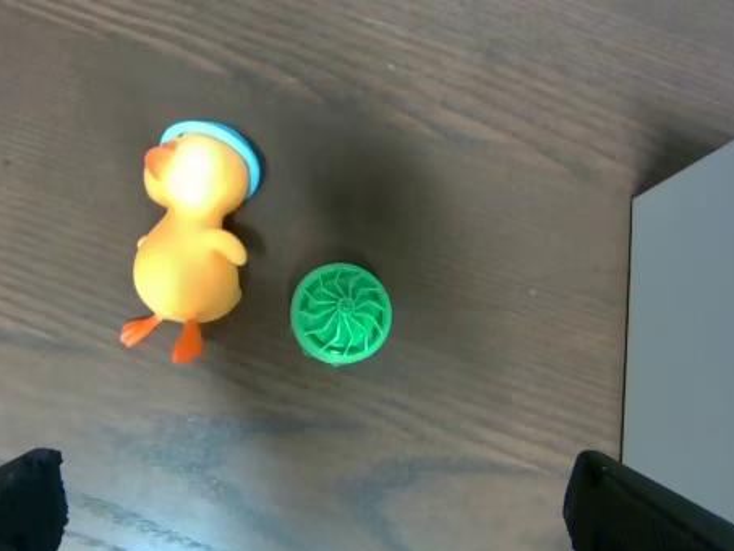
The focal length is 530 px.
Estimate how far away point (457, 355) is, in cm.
29.5
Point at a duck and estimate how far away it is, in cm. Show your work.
Location: (201, 167)
Opposite edges: (176, 361), (209, 122)
Apparent span = √((209 − 176)² + (361 − 122)²) = 241 px
True span ≈ 11.9 cm
Depth = focal length × true span / apparent span = 530 × 11.9 / 241 = 26.2 cm
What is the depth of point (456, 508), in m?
0.28
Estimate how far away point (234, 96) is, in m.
0.32
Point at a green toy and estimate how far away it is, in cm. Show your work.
Location: (342, 302)
Opposite edges: (334, 265), (348, 363)
Apparent span = √((348 − 334)² + (363 − 265)²) = 99 px
True span ≈ 5.1 cm
Depth = focal length × true span / apparent span = 530 × 5.1 / 99 = 27.3 cm
